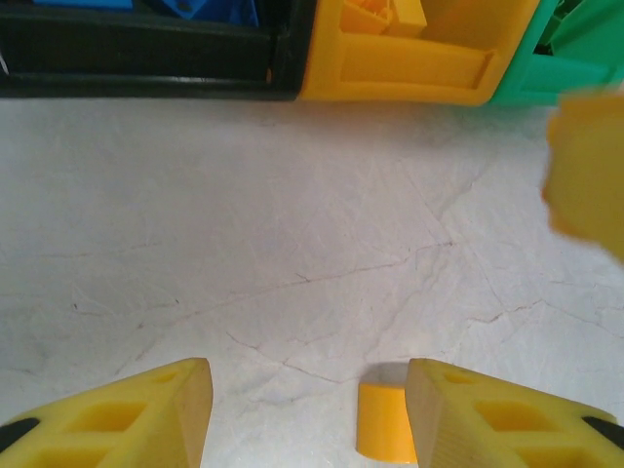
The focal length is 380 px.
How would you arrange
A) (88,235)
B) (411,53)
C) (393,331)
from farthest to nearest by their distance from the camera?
(393,331) → (411,53) → (88,235)

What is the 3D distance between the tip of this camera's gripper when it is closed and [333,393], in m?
0.10

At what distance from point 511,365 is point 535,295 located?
5.1cm

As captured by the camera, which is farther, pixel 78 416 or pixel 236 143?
pixel 236 143

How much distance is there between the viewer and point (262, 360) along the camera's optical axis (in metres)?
0.17

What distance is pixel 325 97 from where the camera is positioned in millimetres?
170

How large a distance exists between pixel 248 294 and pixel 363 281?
61mm

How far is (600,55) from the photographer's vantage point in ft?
0.86

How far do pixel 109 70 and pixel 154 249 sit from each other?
0.07m

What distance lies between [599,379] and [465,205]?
0.16 m

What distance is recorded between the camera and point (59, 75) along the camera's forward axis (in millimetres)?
124

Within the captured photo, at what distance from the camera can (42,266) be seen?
0.469 feet

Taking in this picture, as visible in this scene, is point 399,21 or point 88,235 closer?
point 88,235

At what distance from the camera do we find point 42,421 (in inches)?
2.44

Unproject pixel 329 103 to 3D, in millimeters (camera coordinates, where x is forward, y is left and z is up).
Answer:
(210, -12, 72)

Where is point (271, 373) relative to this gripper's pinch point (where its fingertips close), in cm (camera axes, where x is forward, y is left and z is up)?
(7.8, 1.6, -2.7)

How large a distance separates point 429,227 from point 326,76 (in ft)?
0.36

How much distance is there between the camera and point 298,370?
176mm

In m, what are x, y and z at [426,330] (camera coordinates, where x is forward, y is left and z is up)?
(0.209, -0.066, -0.052)

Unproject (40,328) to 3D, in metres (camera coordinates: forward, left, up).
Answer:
(0.139, 0.098, -0.034)

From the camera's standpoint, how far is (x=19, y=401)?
5.24 inches

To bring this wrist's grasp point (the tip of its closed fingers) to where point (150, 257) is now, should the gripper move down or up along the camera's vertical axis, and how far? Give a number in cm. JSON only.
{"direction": "up", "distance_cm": 2.6}

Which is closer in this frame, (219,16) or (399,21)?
(219,16)

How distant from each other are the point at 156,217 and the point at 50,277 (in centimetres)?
4.5

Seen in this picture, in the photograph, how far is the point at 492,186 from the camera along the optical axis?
0.25 metres

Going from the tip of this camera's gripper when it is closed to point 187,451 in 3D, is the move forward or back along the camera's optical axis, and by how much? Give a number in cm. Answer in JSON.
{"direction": "back", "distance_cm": 1.7}

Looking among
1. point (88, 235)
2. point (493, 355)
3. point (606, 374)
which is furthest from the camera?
point (606, 374)
